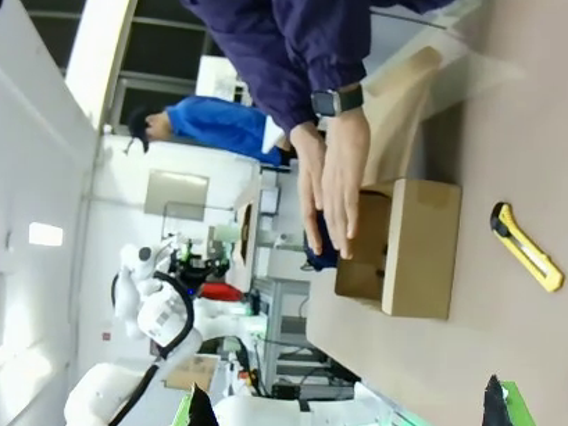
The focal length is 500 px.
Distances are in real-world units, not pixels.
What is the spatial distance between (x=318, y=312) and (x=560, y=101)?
2.893 feet

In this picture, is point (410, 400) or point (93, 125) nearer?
point (410, 400)

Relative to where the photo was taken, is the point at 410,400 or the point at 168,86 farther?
the point at 168,86

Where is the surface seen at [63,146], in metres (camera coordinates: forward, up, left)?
(4.733, 0.684, 2.219)

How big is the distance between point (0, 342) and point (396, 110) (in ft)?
11.761

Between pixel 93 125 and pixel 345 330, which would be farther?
pixel 93 125

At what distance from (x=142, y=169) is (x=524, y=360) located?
620.7 cm

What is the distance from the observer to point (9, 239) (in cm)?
344.4

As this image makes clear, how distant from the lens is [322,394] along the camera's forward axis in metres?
2.461

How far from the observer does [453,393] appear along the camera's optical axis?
0.594m

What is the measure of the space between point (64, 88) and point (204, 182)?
234.0cm

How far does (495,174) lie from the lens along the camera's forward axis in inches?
22.63

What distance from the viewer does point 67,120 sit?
4704mm

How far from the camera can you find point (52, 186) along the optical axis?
451.3 cm

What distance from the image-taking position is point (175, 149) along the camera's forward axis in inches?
248.63

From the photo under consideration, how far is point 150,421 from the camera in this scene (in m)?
5.495

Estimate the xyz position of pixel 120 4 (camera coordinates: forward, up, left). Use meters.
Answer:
(6.169, 2.784, 2.235)
